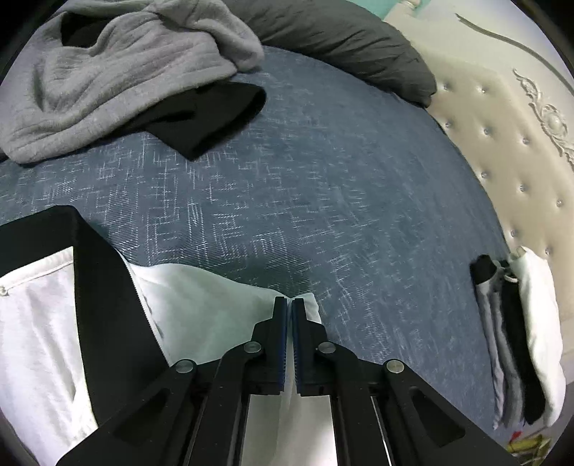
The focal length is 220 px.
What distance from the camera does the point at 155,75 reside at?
0.444 ft

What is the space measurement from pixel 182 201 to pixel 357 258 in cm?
14.4

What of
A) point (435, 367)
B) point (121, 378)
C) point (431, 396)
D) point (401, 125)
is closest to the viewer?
point (431, 396)

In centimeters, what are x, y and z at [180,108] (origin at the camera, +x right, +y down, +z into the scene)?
(-9.3, -11.9, 15.1)

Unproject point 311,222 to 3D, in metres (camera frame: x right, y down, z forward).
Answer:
(0.020, -0.017, 0.177)

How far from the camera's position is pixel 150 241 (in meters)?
0.119

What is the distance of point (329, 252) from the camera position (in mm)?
170

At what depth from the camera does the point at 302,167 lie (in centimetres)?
20.3

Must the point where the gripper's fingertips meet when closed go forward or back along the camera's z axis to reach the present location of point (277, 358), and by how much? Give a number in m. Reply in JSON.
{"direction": "back", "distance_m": 0.054}

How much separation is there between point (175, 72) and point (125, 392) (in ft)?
0.830

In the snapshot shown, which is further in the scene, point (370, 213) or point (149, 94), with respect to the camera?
point (370, 213)

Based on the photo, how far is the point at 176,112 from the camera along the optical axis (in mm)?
149

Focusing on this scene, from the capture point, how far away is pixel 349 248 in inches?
7.12

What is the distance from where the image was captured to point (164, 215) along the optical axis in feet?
0.426

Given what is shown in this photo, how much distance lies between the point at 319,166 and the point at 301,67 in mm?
276

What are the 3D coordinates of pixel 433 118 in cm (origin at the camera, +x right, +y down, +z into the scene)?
(47.7, -40.9, 51.3)

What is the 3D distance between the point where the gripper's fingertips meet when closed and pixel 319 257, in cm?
4.8

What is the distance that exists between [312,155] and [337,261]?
11.8 centimetres

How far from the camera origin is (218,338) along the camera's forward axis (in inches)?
4.19

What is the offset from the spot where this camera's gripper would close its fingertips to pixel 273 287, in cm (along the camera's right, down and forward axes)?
(-0.9, -0.7, 1.1)

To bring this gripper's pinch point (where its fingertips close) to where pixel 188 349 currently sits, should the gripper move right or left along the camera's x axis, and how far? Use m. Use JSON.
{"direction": "left", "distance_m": 0.051}

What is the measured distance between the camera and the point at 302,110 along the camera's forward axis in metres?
0.255

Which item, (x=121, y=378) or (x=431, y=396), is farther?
(x=121, y=378)

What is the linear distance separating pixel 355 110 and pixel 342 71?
0.189 metres

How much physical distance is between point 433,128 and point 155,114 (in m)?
0.669

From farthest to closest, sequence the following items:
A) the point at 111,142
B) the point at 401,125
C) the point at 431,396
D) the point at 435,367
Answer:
1. the point at 401,125
2. the point at 435,367
3. the point at 111,142
4. the point at 431,396
